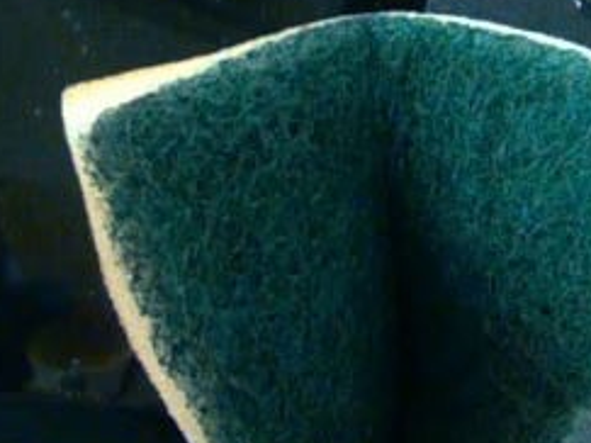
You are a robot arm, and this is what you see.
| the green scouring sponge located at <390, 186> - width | 48 mm |
